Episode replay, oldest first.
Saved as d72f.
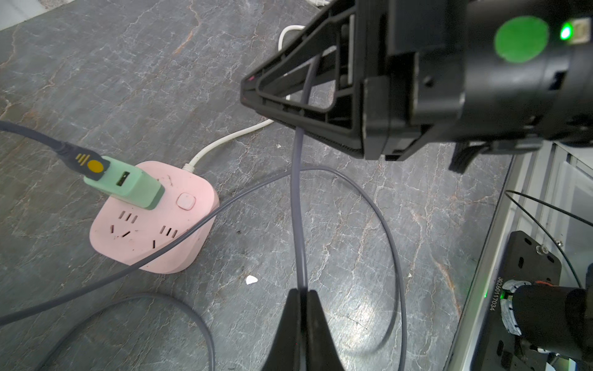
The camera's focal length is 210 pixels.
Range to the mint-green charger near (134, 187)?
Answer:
Roughly 17.5 cm.
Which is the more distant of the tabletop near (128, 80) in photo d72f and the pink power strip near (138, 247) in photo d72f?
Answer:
The tabletop.
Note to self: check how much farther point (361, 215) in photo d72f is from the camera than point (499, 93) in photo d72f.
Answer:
Roughly 20.1 cm.
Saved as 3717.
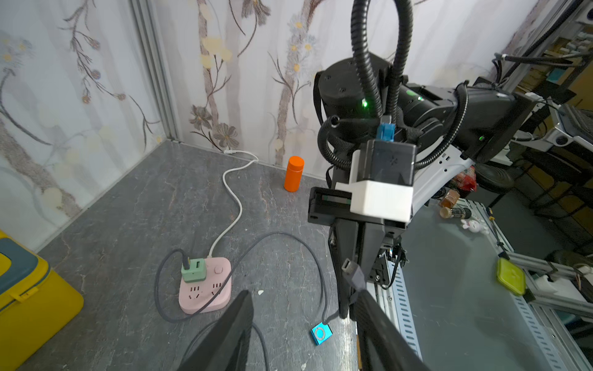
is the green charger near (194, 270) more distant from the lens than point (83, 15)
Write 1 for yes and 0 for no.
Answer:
0
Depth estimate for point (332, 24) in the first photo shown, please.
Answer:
Roughly 10.4 cm.
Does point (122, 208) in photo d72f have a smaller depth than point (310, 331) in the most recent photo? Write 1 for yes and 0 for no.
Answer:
1
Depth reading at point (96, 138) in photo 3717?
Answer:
Roughly 55.5 cm.
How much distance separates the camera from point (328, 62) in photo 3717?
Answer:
Roughly 63.0 cm.
